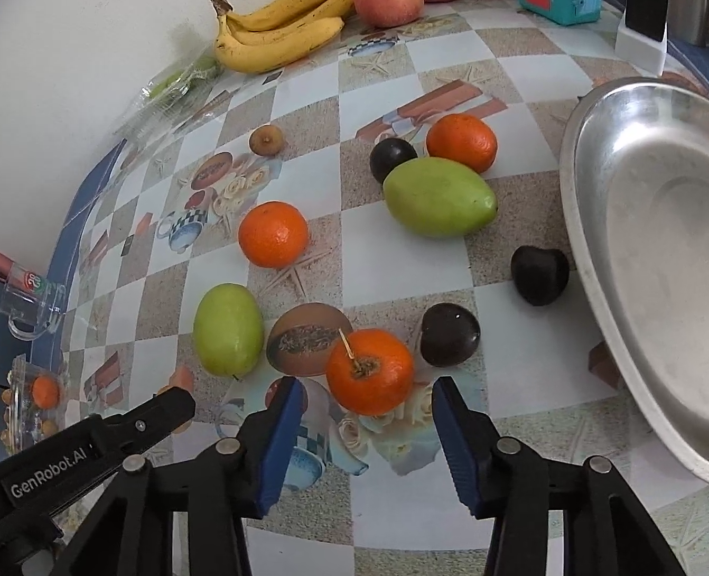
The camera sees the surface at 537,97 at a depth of 0.167 metres.
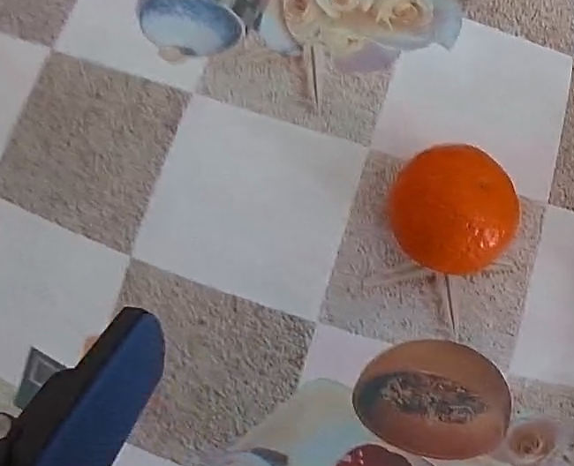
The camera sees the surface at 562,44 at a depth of 0.182 metres.
